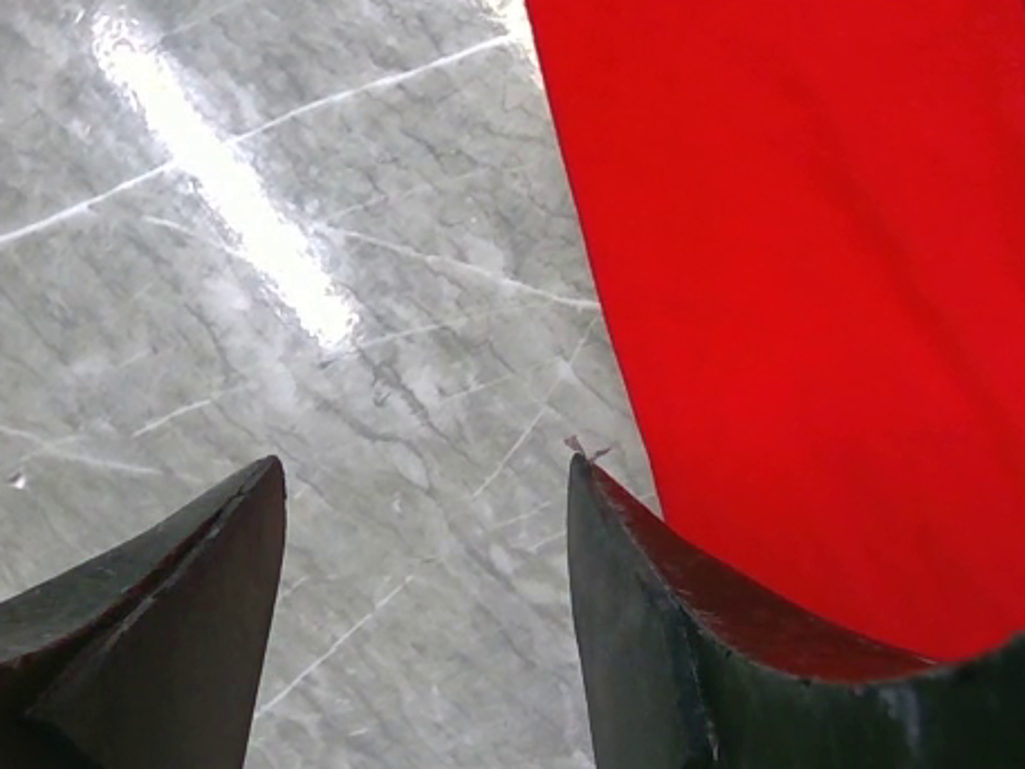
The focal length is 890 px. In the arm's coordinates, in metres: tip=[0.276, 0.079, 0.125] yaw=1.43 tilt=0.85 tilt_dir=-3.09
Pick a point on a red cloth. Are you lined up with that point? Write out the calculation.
Red cloth: pixel (851, 66)
Spot straight below the gripper: (525, 417)
Error right in the picture ≈ 0.087 m
Error up in the picture ≈ 0.094 m
Picture right, in the arm's axes = (cos(yaw), sin(yaw)) = (cos(1.43), sin(1.43)) = (0.140, 0.990)
Picture up, in the arm's axes = (-sin(yaw), cos(yaw)) = (-0.990, 0.140)
Move = error right × picture right + error up × picture up = 0.087 × (0.140, 0.990) + 0.094 × (-0.990, 0.140) = (-0.081, 0.099) m
New position = tip + move = (0.276, 0.079) + (-0.081, 0.099) = (0.195, 0.178) m
Distance to move = √((-0.081)² + 0.099²) = 0.128 m
Lined up (within 0.02 m)? 0.128 ≥ 0.02, so no
